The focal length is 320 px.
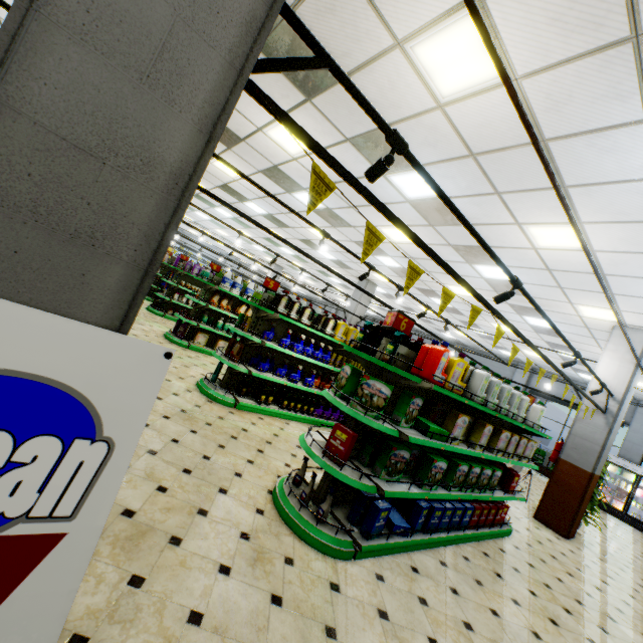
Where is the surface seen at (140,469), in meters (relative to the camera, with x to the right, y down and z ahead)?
(-1.76, 1.44, 3.12)

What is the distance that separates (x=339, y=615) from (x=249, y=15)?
376 cm

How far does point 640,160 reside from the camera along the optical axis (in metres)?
3.43

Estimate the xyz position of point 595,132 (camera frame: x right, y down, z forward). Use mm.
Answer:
(2847, -1970, 3344)

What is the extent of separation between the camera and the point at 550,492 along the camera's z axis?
752 centimetres

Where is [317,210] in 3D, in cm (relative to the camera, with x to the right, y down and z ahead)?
(-10, -310, 897)

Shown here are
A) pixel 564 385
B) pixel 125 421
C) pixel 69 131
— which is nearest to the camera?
pixel 125 421

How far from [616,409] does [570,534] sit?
2981mm

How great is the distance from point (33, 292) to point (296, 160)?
645 cm

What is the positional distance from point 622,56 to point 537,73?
62 cm

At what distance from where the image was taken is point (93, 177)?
1191 millimetres

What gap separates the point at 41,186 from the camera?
1118mm

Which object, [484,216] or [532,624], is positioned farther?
[484,216]

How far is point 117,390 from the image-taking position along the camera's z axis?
3.29 ft

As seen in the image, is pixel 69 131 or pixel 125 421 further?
pixel 69 131

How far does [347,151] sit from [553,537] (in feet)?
29.1

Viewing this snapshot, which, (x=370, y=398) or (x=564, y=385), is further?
(x=564, y=385)

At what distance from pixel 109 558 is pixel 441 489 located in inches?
140

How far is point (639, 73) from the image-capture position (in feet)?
8.84

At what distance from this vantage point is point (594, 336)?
906cm

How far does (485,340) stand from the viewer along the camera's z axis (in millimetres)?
16250

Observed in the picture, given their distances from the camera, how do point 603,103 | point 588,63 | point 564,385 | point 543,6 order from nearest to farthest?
1. point 543,6
2. point 588,63
3. point 603,103
4. point 564,385

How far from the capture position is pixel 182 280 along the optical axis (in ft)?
41.3
